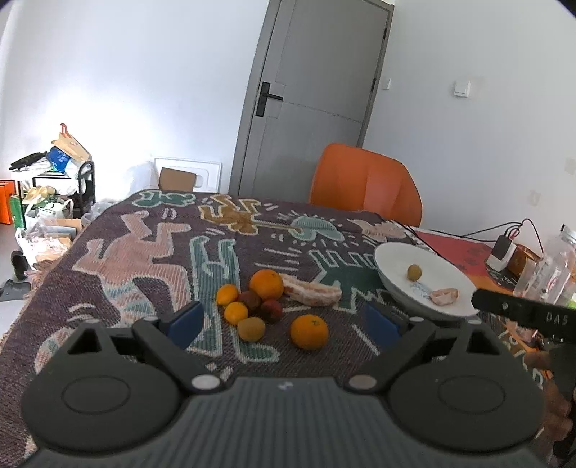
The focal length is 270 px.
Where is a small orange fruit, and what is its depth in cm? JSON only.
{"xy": [309, 330], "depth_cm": 24.9}
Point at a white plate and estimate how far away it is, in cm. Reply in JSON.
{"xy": [392, 257], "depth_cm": 43.8}
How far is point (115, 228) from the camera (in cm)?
36.9
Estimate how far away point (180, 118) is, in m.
1.498
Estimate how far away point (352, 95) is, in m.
1.648
